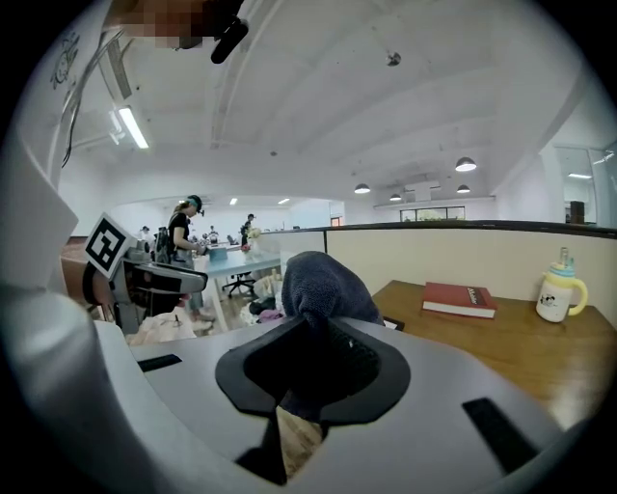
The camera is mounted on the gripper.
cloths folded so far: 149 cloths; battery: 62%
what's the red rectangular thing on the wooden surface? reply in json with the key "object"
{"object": "book"}
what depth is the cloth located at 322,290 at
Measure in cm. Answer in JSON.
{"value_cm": 11}
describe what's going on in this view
a gripper is in the foreground with a dark blue cloth bunched up at its opening, next to a wooden surface holding a couple of items. behind it is a big white room with hanging lamps, where some people are standing around a table on the left.
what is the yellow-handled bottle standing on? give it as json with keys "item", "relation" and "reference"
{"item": "bottle with yellow handle", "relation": "on", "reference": "wooden table"}
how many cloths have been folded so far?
149 cloths
